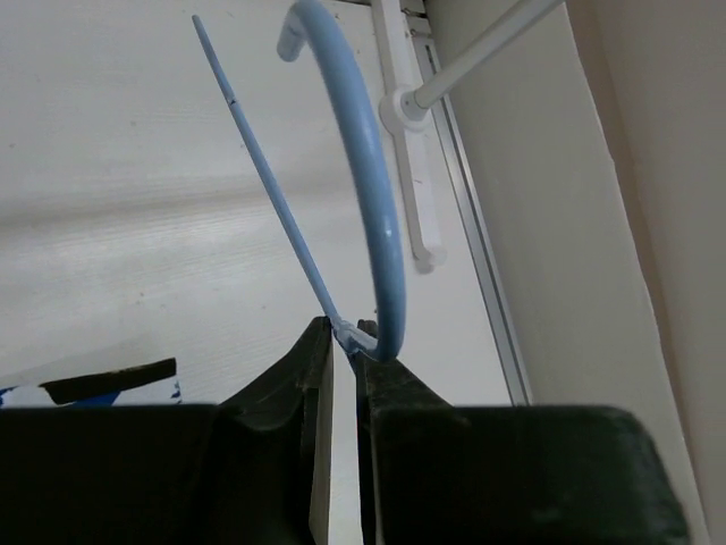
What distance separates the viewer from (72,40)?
1.154 feet

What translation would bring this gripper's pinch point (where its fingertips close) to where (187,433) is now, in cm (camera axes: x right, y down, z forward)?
(-0.7, -0.5, -11.7)

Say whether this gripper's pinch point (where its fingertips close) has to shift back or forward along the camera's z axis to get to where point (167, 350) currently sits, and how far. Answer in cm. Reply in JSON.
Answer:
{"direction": "forward", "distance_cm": 20.4}

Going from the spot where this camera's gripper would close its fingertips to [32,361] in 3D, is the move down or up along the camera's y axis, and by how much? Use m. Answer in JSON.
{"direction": "down", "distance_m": 0.041}

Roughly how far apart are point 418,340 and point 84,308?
321mm

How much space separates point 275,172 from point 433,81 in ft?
0.639

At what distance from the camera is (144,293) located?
352 millimetres

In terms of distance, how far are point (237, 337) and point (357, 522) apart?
212 mm

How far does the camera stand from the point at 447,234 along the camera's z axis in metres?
0.549

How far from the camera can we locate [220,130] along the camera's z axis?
0.409 meters

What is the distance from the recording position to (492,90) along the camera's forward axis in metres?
0.590

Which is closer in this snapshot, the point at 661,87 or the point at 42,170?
the point at 42,170

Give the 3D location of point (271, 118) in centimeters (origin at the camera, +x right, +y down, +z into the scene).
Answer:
(-9.4, -15.9, 44.0)

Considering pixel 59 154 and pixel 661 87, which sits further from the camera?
pixel 661 87

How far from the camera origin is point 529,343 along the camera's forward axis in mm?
615

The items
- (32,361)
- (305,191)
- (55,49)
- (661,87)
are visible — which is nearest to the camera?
(32,361)

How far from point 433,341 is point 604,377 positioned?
0.778 ft

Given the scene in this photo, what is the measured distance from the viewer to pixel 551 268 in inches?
22.81

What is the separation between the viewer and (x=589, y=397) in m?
0.578

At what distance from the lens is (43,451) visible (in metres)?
0.032

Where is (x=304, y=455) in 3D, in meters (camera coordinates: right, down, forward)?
(-0.009, 0.026, 0.064)

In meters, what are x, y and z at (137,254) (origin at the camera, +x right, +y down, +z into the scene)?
(-0.183, -0.019, 0.354)

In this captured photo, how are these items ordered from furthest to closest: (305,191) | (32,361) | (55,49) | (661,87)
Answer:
(661,87), (305,191), (55,49), (32,361)

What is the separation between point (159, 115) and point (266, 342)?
21.8 centimetres

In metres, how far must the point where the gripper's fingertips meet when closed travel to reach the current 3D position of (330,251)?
0.309

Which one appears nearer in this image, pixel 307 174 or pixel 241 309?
pixel 241 309

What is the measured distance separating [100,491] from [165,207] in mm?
379
